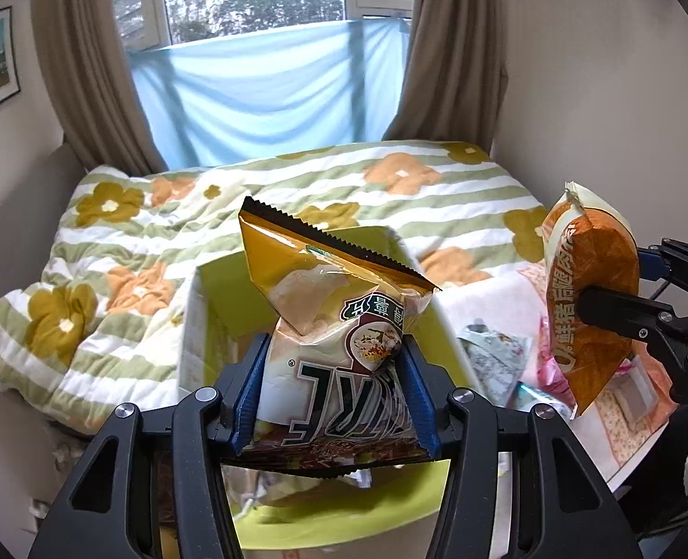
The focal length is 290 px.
Question: At what distance from the camera does the surface at <205, 215> appear? Use a full sentence.
Answer: The camera is separated from the surface at <205, 215> by 897 mm.

Question: am i right that the surface at <484, 352> is further from camera than the surface at <135, 206>
Answer: No

Question: Of the surface at <501, 268> and the surface at <218, 122>, is the latter farther from the camera?
Answer: Yes

Question: Need depth of the surface at <386, 124> from the camera. Use a full sentence.
Answer: The distance from the camera to the surface at <386, 124> comes out to 1393 mm.

Question: Along the viewing direction, how far away is the surface at <372, 371>? Use a full sentence.
Answer: Looking through the camera, the surface at <372, 371> is about 101 mm away.

Question: Measure the straight-line distance from the surface at <372, 371> to the surface at <218, 122>. Use a full sentence.
Answer: The 3D distance between the surface at <372, 371> and the surface at <218, 122> comes to 1488 mm.

